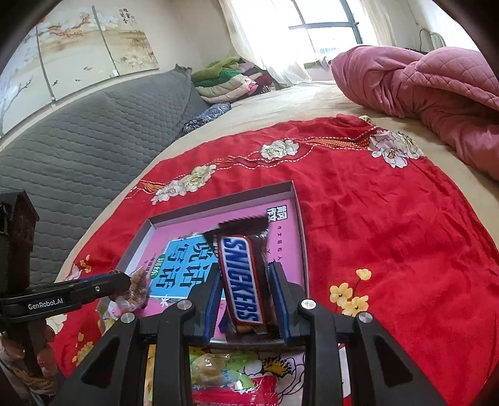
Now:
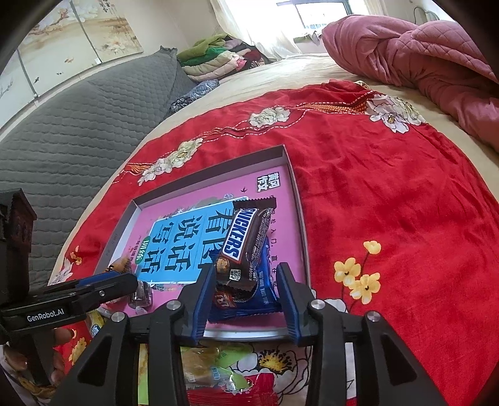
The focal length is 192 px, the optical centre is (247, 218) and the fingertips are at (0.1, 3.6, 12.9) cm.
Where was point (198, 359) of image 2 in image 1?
[212, 362]
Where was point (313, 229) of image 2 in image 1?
[314, 258]
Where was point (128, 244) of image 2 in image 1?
[142, 259]
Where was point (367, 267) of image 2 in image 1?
[358, 290]
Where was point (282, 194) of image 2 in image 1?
[288, 225]
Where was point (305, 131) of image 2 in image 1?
[312, 167]
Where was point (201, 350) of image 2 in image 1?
[214, 355]
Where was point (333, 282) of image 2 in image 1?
[328, 302]
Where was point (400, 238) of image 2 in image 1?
[389, 267]
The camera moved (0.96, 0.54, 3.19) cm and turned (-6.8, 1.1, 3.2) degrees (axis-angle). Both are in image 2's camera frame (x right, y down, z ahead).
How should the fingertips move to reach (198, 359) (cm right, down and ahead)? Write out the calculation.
Match in image 1: (212, 362)
Lens distortion: too large to triangulate
Depth ≈ 10.8 cm
Right of the camera ≈ -3.6 cm
Down from the camera ≈ 10.2 cm
From the fingertips = (right, down, depth) - fingertips = (-3.6, 10.2, 10.8) - (0.1, 3.6, 12.9) = (-3.7, 6.6, -2.1) cm
Between the fingers? no
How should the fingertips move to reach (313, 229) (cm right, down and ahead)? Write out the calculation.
Match in image 1: (314, 258)
Lens distortion: small
With the camera's turn undone = (314, 258) rotated by (6.8, -1.1, -3.2) degrees = (310, 231)
Disparity in x = 310 - 313 = -3 px, too small to triangulate
Depth ≈ 17.5 cm
Right of the camera ≈ 6.3 cm
Down from the camera ≈ 1.0 cm
From the fingertips = (right, down, depth) - fingertips = (6.3, 1.0, 17.5) - (0.1, 3.6, 12.9) = (6.2, -2.6, 4.6) cm
Between the fingers? no
